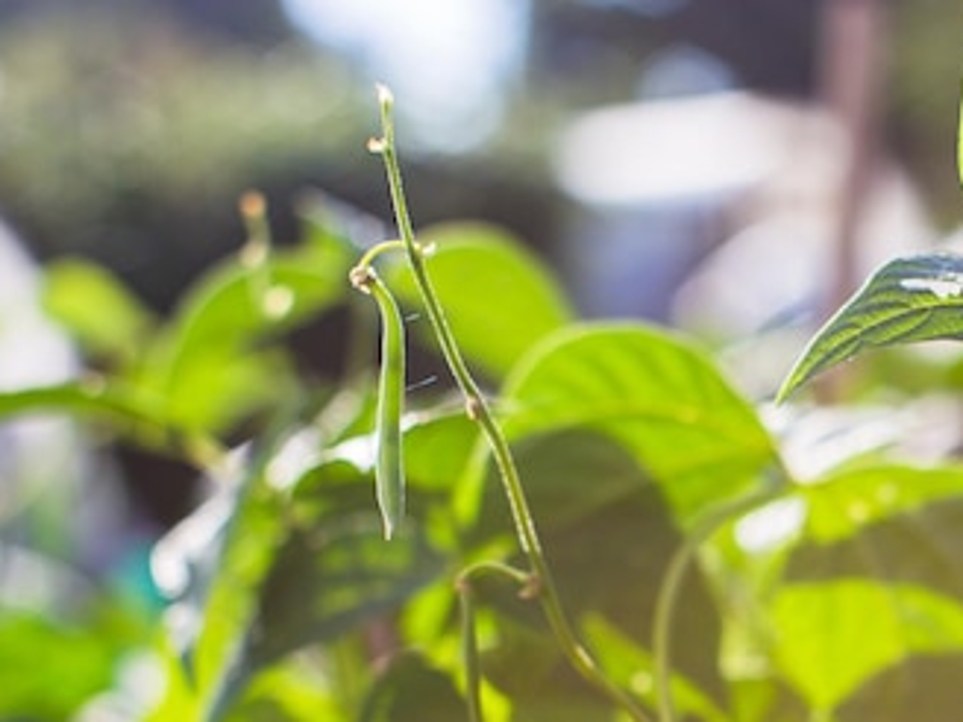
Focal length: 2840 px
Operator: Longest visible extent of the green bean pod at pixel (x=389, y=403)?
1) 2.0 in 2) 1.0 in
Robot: 1
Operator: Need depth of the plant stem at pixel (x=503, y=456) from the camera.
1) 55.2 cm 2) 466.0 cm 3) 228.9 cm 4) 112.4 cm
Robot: 1
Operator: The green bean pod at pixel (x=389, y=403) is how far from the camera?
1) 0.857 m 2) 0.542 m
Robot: 2
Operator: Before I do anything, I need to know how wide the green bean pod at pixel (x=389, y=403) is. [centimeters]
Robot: 0.5 cm.
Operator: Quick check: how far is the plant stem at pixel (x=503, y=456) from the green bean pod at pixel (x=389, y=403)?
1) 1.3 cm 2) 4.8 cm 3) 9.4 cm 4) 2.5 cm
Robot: 4
